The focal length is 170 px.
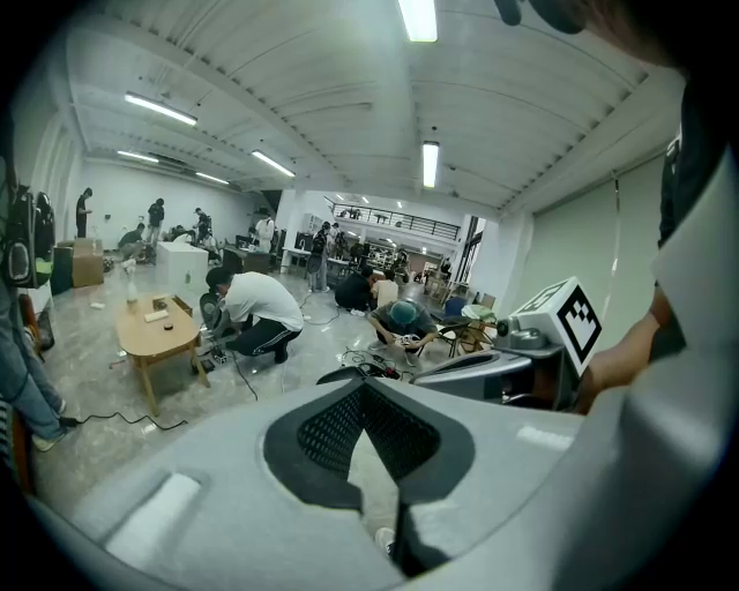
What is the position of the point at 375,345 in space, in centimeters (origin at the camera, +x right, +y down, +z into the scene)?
(13.4, 67.1, 212.6)

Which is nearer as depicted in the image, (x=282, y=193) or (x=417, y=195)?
(x=417, y=195)

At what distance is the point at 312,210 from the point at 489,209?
16.120 feet

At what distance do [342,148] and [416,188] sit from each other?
1717 mm

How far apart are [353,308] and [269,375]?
2049mm

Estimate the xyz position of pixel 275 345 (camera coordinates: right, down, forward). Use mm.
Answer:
(-692, 413, 1229)

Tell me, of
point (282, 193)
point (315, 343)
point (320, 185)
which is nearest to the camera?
point (315, 343)

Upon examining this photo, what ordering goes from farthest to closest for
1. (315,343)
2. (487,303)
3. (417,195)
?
(417,195), (487,303), (315,343)

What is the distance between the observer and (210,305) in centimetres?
145.1

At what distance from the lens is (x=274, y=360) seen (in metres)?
1.42

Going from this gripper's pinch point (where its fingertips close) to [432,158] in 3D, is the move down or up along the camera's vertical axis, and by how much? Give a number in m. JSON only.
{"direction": "up", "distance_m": 1.775}

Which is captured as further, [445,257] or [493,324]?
[445,257]

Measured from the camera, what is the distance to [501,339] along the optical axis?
0.528ft

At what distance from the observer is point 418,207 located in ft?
16.72

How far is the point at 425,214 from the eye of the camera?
5.12 meters

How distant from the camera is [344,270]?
4395mm

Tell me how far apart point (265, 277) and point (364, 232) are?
14.998 feet

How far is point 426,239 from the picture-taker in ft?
17.28

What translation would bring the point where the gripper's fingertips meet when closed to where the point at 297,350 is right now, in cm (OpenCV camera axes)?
(-70.8, 54.7, 157.4)

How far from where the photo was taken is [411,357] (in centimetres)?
208.5

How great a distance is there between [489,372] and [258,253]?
3165 mm

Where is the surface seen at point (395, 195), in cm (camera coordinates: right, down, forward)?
(72.2, -230.7, 380.0)

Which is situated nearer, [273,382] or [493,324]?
[273,382]

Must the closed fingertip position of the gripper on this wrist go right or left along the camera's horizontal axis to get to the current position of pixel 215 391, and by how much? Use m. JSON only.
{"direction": "left", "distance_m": 1.043}

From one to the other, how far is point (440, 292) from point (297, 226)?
4849mm

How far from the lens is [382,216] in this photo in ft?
17.30

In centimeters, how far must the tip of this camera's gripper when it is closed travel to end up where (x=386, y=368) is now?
170.4
